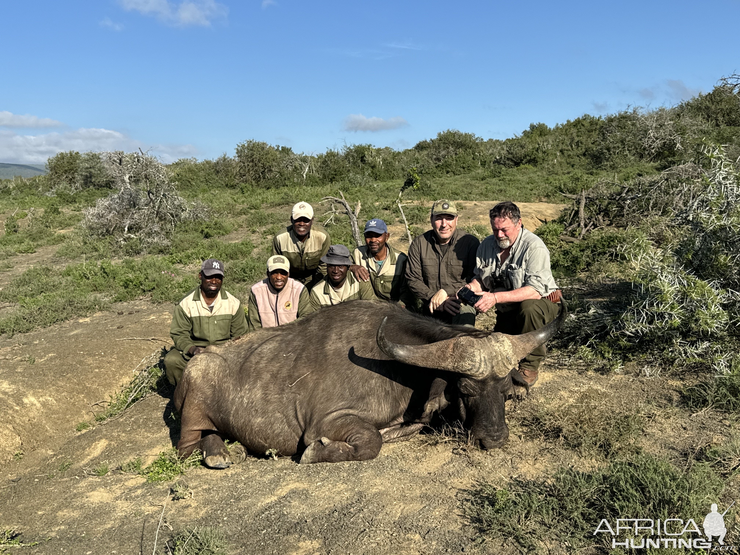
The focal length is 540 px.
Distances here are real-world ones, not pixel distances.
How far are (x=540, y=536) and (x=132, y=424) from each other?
4.66 metres

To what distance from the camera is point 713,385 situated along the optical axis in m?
4.95

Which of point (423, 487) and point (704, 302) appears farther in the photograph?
point (704, 302)

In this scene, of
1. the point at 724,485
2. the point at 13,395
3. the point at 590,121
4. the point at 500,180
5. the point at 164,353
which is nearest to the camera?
the point at 724,485

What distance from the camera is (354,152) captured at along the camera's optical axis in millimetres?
30031

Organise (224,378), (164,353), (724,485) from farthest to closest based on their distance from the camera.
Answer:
1. (164,353)
2. (224,378)
3. (724,485)

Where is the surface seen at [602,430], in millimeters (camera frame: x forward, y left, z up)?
(4371, -1867, -1232)

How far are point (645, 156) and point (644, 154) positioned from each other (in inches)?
6.0

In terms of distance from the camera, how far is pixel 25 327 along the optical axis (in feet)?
29.0

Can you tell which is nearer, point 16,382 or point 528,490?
point 528,490

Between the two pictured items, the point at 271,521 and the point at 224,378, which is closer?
the point at 271,521

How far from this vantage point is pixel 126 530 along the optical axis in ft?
12.4

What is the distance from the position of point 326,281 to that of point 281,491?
2.83m

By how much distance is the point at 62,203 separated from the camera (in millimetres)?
22766

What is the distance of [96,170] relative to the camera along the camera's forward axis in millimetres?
27562

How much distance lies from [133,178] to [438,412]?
15.1 meters

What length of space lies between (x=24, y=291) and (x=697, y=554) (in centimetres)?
1190

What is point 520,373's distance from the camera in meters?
5.05

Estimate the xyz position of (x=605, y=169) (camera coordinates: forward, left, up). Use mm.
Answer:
(23672, -10252, 4696)

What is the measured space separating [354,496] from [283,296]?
281 centimetres

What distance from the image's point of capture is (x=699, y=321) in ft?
18.4

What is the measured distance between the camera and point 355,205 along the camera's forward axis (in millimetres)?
18016

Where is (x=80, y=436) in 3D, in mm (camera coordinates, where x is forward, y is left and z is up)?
(6016, 3207, -1756)
